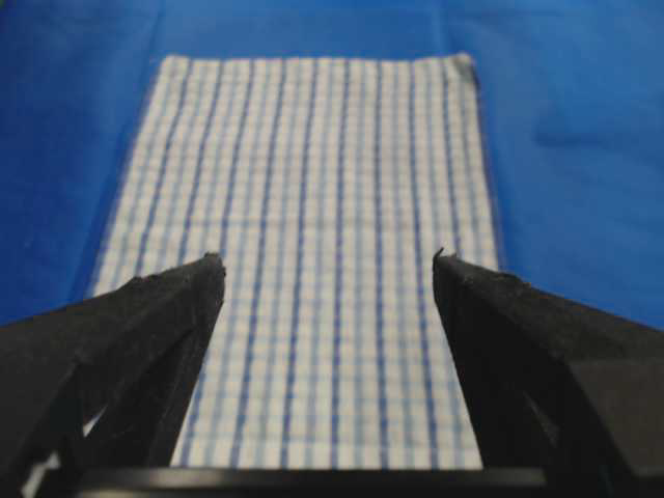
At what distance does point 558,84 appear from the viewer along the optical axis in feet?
1.686

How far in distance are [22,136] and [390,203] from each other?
0.931ft

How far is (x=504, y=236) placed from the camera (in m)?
0.421

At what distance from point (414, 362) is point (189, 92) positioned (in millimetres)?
287

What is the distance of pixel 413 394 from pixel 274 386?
0.074 meters

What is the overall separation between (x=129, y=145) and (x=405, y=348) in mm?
256

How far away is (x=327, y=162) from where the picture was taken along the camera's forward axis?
46.6 cm

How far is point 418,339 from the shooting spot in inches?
14.63

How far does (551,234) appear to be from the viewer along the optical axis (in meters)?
0.419

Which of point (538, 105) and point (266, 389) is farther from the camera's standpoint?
point (538, 105)

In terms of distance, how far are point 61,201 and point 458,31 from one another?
1.136ft

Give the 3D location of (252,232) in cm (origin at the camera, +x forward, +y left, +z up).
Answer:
(42.7, 4.4, 0.8)

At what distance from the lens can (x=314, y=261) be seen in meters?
0.411

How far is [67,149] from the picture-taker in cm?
48.4

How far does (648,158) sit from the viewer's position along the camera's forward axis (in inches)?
18.18

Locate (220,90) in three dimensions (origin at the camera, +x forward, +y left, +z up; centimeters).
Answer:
(51.9, 7.9, 12.1)

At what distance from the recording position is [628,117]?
1.604 ft

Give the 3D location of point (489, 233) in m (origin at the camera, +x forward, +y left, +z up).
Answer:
(0.422, -0.108, 0.007)

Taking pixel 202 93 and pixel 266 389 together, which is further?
pixel 202 93

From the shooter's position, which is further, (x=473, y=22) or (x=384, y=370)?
(x=473, y=22)

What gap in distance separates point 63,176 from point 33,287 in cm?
9.9
